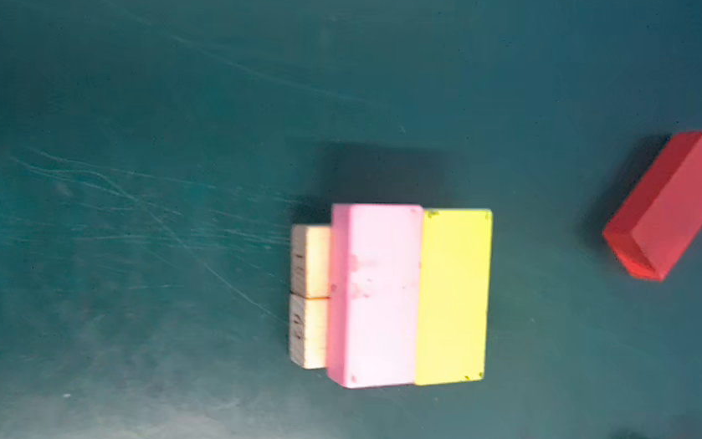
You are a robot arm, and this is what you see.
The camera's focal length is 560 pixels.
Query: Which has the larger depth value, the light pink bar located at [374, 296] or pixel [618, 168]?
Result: Pixel [618, 168]
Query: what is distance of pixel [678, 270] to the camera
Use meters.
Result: 0.318 m
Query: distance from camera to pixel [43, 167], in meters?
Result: 0.172 m
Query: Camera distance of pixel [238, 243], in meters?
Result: 0.207 m
